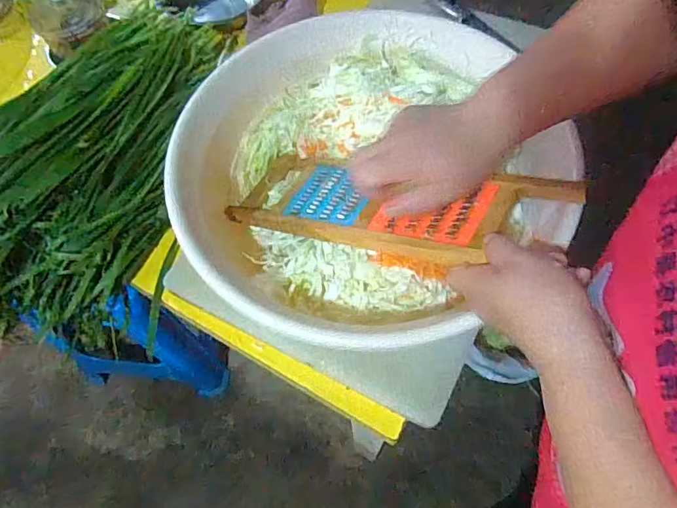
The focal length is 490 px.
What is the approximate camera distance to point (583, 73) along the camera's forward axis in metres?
0.370

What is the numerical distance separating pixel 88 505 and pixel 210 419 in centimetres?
30.4

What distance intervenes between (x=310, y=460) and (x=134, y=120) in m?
0.907

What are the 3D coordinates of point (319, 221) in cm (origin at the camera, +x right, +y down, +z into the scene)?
(-1.8, -3.1, 46.9)

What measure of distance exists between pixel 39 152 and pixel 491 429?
3.560 feet

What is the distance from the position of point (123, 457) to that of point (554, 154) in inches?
44.56

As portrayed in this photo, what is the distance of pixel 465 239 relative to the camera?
0.395 meters

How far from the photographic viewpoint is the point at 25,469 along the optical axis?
1169 mm

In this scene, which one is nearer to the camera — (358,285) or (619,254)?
(619,254)

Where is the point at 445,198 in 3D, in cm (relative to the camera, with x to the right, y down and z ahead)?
(8.5, -4.4, 39.0)

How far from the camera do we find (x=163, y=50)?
63.2cm

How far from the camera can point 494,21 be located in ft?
2.405

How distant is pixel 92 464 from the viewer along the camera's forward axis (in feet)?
3.705

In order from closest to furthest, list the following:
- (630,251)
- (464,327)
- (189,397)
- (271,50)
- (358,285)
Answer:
(630,251)
(464,327)
(358,285)
(271,50)
(189,397)

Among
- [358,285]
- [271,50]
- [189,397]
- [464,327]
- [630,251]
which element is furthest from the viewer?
[189,397]

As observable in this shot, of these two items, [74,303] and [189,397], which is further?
[189,397]

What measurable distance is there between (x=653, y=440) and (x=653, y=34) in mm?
275

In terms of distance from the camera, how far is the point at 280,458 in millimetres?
1194

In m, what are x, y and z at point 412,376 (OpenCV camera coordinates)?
(0.076, 0.127, 0.508)

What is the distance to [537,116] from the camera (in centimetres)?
38.4

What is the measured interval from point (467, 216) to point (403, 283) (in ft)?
0.283

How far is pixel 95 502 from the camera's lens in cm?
108.6
